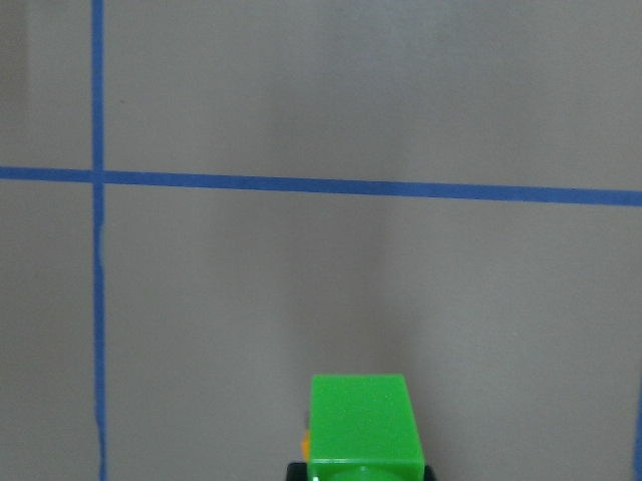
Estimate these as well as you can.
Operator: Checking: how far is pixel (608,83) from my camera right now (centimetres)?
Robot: Its depth is about 29.8 centimetres.
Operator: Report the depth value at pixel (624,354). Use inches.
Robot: Somewhere near 12.3 inches.
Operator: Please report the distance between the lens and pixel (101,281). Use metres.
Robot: About 0.366 metres from the camera.
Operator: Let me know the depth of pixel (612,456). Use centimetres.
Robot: I'd say 32.0 centimetres.
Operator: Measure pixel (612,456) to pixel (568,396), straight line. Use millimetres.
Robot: roughly 52 millimetres
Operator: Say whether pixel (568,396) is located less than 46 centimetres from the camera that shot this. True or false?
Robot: true
